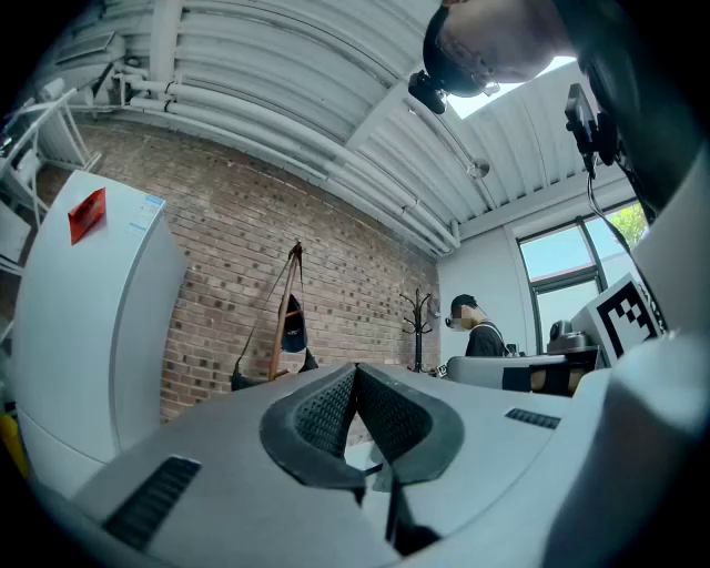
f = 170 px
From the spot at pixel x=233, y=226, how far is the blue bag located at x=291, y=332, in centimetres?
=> 79.3 cm
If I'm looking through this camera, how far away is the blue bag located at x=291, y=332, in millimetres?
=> 821 mm
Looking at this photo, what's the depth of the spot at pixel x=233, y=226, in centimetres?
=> 93.6 cm
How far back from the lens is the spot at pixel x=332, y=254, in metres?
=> 1.341 m
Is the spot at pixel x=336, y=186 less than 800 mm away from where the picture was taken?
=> no
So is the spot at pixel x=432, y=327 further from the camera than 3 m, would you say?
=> no
